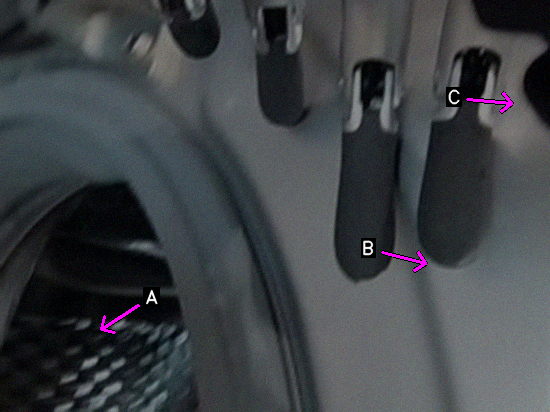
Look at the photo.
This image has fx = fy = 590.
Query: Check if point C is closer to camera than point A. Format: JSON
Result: {"result": true}
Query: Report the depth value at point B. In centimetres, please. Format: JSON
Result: {"result_cm": 16.3}
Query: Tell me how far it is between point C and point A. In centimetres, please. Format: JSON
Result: {"result_cm": 43.0}
